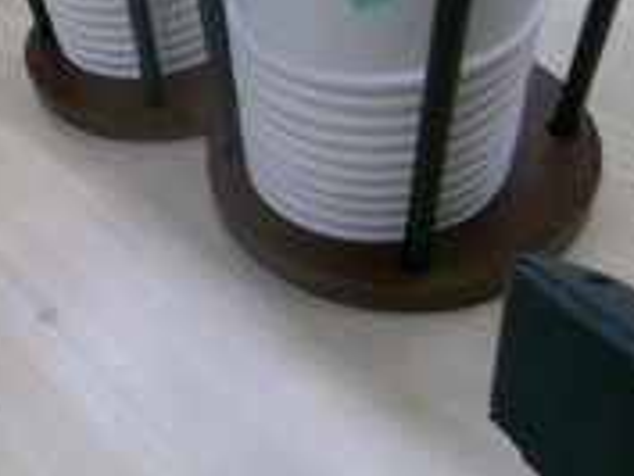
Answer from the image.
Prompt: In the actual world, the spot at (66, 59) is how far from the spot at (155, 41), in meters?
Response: 0.042

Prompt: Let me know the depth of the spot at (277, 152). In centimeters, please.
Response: 19.8

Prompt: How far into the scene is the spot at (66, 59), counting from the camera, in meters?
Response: 0.267

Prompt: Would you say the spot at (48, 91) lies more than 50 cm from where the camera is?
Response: No.

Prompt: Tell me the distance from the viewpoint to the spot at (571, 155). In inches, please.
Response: 8.9

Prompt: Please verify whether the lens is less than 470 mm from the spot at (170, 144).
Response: Yes.

